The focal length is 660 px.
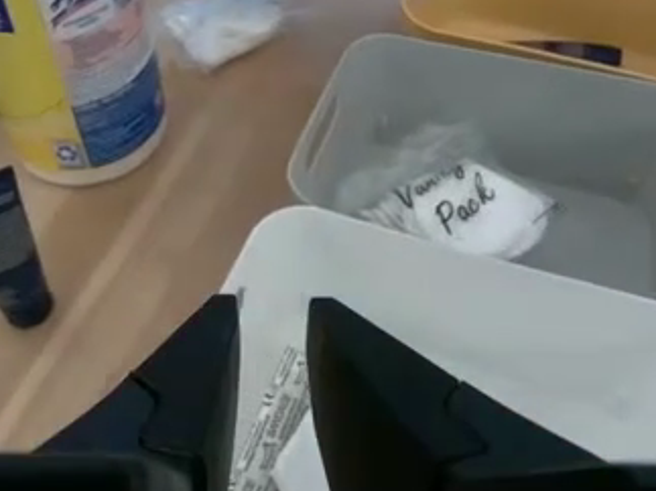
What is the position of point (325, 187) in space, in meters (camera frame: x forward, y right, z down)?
(0.380, -0.003, -0.033)

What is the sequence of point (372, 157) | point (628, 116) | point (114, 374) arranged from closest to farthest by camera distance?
1. point (114, 374)
2. point (628, 116)
3. point (372, 157)

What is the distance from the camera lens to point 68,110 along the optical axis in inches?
14.11

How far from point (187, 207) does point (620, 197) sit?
0.837ft

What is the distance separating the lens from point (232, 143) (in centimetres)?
43.9

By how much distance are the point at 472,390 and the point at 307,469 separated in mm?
237

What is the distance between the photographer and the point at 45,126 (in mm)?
364

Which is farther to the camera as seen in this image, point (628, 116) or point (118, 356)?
point (628, 116)

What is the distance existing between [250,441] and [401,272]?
0.337 feet

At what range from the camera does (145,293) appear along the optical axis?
14.25 inches

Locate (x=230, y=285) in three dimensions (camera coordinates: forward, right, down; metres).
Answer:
(0.278, -0.042, 0.017)

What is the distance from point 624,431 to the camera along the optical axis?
32.4cm

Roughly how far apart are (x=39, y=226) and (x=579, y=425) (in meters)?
0.311

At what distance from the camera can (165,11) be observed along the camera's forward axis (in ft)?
1.676

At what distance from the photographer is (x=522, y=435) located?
6.8cm

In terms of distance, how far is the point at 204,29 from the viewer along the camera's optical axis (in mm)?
482

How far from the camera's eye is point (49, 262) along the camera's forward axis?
0.370 meters

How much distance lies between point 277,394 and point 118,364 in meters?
0.086

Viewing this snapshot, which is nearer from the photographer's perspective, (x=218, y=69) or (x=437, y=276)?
(x=437, y=276)

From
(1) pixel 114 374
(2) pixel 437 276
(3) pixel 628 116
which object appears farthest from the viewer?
(3) pixel 628 116

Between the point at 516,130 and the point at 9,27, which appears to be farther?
the point at 516,130

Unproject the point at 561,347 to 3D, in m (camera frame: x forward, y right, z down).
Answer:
(0.313, 0.099, 0.044)

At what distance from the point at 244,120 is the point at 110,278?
15.2 centimetres
